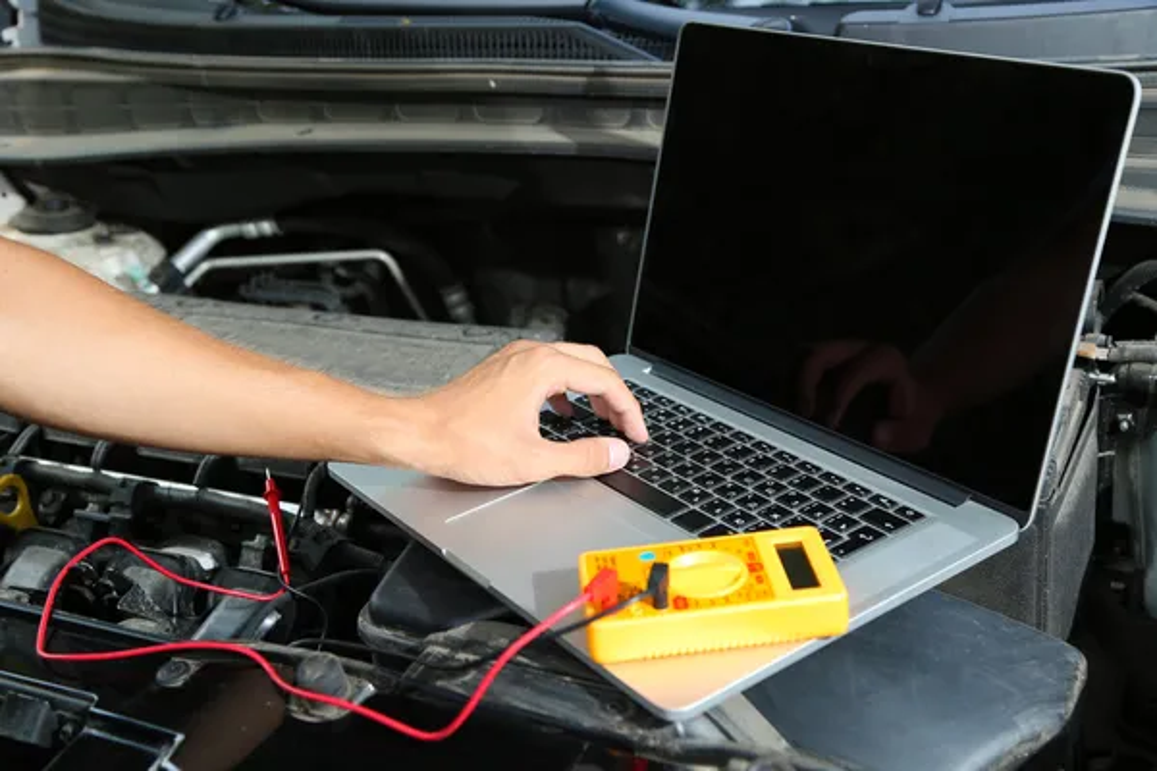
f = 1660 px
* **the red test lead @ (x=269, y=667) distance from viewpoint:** 0.735 metres
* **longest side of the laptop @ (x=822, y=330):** 0.378 metres
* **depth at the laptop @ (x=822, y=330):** 0.859 metres
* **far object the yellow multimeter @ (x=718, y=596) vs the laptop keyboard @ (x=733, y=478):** the laptop keyboard
